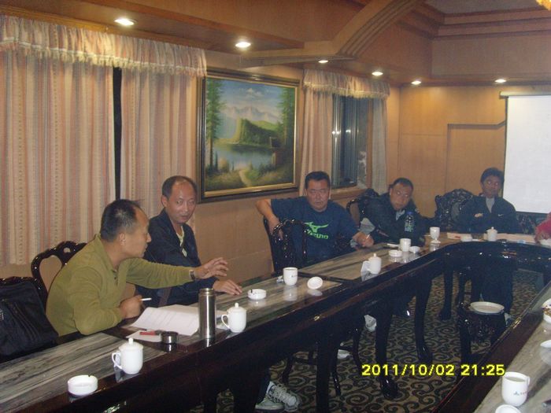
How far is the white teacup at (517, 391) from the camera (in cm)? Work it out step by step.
Endpoints: (515, 371), (515, 406)
Real size ≈ 10.1 cm
Size in the image = 406 - 371 = 35 px
Focal length ≈ 620 px
Depth = focal length × real size / size in the image = 620 × 10.1 / 35 = 178.9 cm
